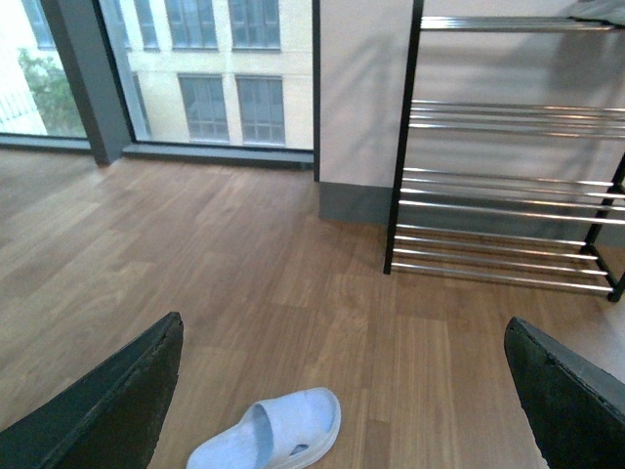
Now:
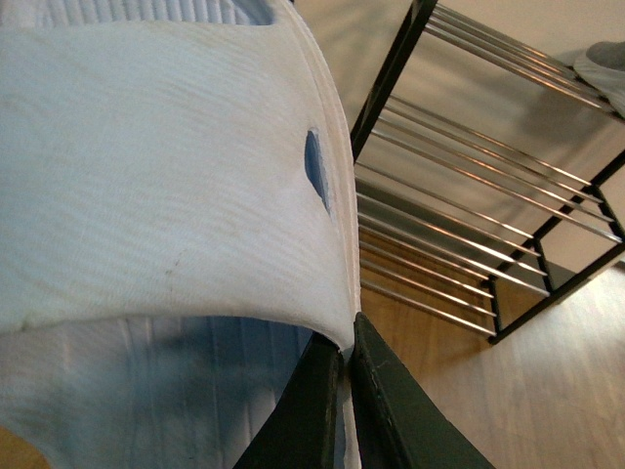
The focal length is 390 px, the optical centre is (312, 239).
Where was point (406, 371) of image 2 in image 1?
on the gripper
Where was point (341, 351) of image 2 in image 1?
on the gripper
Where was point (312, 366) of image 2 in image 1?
on the gripper
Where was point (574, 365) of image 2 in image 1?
out of view
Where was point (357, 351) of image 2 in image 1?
on the gripper
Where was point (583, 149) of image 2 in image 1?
out of view
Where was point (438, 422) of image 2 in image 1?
on the gripper
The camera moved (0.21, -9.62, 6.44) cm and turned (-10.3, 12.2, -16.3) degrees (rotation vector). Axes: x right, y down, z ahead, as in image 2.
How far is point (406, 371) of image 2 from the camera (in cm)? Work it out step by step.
Same point in image 1: it moves with the camera, so can't triangulate
Depth by eye ~ 7.6 cm
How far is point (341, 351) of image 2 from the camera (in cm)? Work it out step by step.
Same point in image 1: it moves with the camera, so can't triangulate
Depth by eye ~ 8.0 cm
